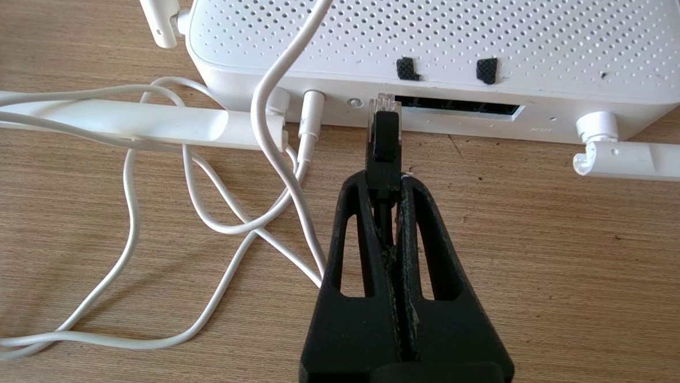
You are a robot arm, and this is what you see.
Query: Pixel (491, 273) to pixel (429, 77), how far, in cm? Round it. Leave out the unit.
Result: 8
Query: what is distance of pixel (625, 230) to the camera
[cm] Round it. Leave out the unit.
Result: 15
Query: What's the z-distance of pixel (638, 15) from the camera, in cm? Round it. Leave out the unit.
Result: 14
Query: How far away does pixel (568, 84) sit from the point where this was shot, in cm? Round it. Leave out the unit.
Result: 13
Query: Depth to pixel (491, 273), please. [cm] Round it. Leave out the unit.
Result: 14
